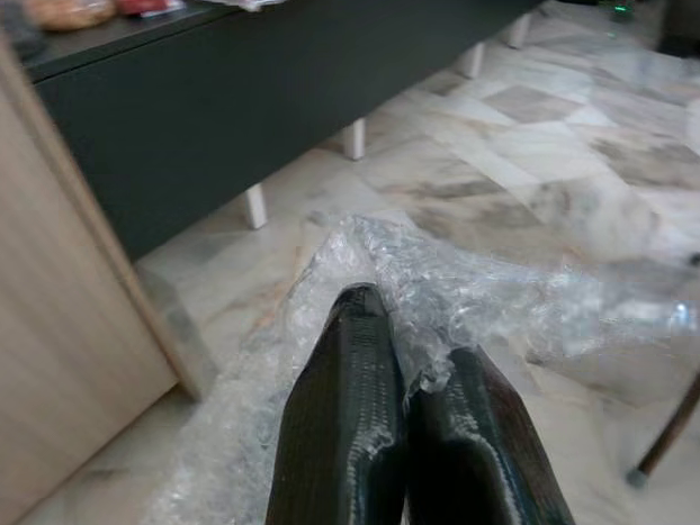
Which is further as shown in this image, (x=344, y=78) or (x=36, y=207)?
(x=344, y=78)

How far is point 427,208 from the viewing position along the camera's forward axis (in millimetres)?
1216

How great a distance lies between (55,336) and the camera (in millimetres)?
546

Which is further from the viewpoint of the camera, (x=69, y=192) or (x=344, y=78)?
(x=344, y=78)

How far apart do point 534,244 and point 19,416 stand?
106.1cm

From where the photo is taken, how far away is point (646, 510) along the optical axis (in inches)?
29.34

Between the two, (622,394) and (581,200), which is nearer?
(622,394)

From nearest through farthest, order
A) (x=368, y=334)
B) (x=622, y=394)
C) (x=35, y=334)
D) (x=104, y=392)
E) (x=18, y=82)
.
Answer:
1. (x=368, y=334)
2. (x=18, y=82)
3. (x=35, y=334)
4. (x=104, y=392)
5. (x=622, y=394)

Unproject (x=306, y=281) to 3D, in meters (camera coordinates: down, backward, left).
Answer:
(0.006, -0.131, 0.013)

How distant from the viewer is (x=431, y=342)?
0.07 meters

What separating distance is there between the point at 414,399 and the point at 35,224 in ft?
1.71

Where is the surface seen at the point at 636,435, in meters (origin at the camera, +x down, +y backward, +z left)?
(0.313, -0.819, -0.516)

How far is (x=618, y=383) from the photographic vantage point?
34.77 inches

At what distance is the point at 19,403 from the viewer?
1.809ft

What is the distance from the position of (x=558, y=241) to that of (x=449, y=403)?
1.20 m

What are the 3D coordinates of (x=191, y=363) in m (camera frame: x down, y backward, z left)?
(0.199, -0.892, 0.311)

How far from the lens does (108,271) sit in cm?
56.2

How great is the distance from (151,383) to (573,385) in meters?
0.77

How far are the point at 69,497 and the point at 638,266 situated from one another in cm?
126.2

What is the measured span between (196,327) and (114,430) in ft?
0.88

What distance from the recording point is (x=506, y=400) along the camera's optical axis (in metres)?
0.06

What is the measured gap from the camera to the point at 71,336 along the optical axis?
1.849ft

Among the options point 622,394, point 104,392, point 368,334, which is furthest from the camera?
point 622,394
